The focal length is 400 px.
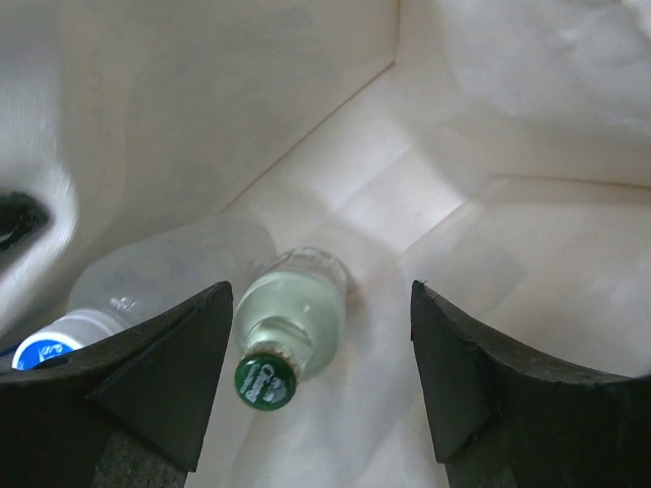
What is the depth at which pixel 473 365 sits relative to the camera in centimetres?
7.7

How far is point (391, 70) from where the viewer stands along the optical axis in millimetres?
299

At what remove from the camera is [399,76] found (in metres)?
0.299

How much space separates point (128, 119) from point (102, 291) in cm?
7.1

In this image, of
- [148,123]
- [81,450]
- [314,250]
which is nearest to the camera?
[81,450]

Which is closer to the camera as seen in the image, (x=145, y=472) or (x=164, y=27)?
(x=145, y=472)

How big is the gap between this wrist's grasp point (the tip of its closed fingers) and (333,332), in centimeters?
7.8

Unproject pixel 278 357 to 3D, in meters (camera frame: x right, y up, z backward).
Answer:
(-0.023, -0.049, -0.170)

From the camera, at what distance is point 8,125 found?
11.0cm

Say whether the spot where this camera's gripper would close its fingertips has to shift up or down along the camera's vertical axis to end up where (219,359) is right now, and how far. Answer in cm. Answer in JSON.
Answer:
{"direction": "down", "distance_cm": 2.0}

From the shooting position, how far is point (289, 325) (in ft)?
0.646

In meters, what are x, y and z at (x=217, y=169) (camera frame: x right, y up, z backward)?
(-0.074, 0.046, -0.256)

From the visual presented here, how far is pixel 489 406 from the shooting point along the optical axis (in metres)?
0.069

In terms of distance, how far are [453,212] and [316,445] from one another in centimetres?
19.4

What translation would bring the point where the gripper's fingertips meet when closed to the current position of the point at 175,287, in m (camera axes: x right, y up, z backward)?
(-0.067, -0.002, -0.033)

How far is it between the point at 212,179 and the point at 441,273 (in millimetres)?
164

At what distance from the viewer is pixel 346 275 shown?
12.98 inches

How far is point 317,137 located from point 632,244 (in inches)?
9.19

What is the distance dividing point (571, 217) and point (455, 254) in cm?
10.6

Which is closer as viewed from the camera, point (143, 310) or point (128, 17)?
point (128, 17)

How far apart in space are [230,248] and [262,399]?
0.344 feet

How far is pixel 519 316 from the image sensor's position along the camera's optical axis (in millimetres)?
151

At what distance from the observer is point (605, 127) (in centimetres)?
11.7

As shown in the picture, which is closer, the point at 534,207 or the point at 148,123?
the point at 148,123

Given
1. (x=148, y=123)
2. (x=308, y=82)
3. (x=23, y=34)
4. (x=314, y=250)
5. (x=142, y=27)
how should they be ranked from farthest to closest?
(x=314, y=250) → (x=308, y=82) → (x=148, y=123) → (x=142, y=27) → (x=23, y=34)

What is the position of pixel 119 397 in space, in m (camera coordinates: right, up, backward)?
(-0.039, -0.029, -0.073)

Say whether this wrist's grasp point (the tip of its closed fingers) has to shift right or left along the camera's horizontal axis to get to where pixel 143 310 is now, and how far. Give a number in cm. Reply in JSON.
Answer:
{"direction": "left", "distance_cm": 7.3}
